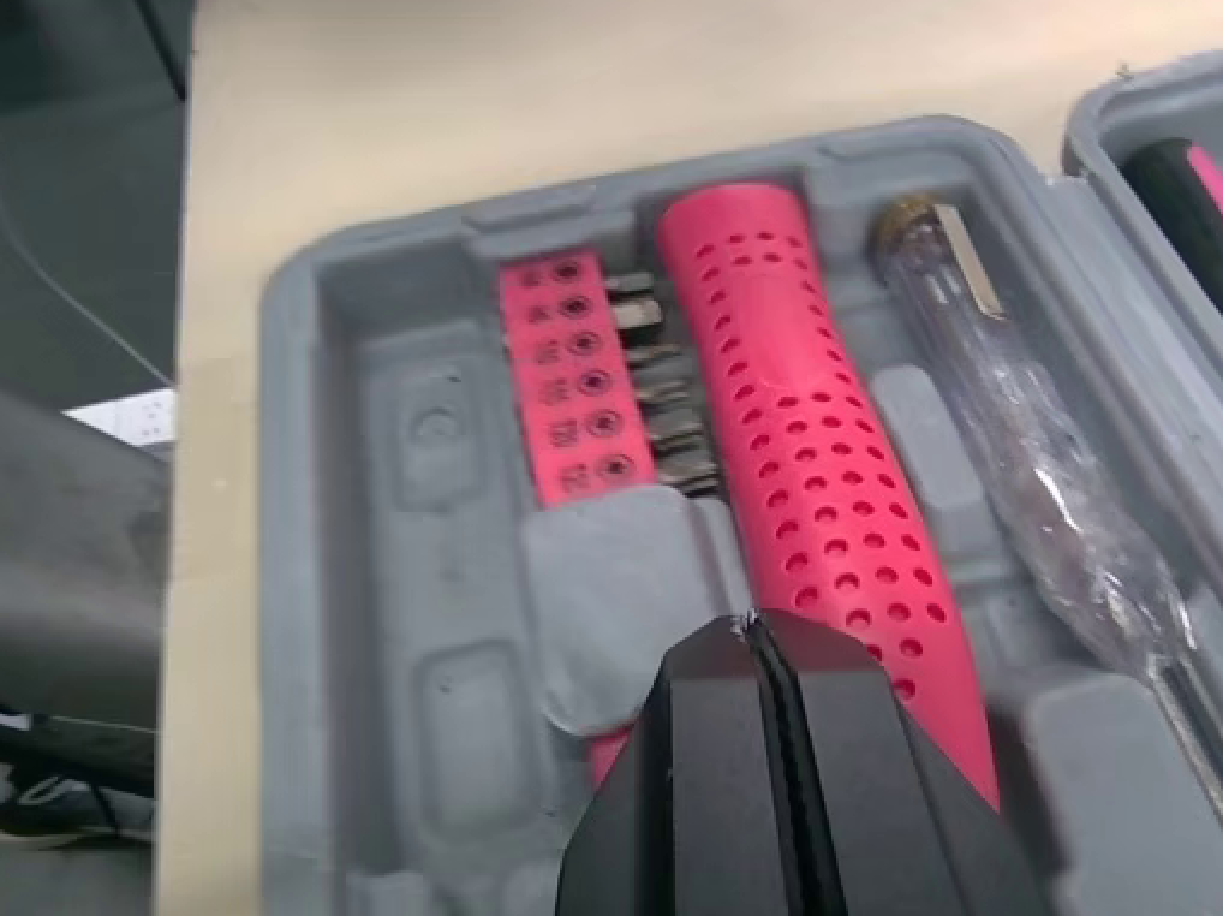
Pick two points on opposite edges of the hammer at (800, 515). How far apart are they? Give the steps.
True size ≈ 2.3 cm
Edges: (738, 539), (904, 475)
Size in pixels = sqrt((904 - 738)^2 + (539 - 475)^2) = 178 px
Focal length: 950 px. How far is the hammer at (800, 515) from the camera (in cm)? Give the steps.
Distance = focal length * true size / size in pixels = 950 * 2.3 / 178 = 12.3 cm
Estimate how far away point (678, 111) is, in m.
0.193
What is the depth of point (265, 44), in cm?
21.5
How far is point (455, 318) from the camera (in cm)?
15.4
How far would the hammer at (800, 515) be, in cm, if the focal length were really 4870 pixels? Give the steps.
Distance = focal length * true size / size in pixels = 4870 * 2.3 / 178 = 62.9 cm
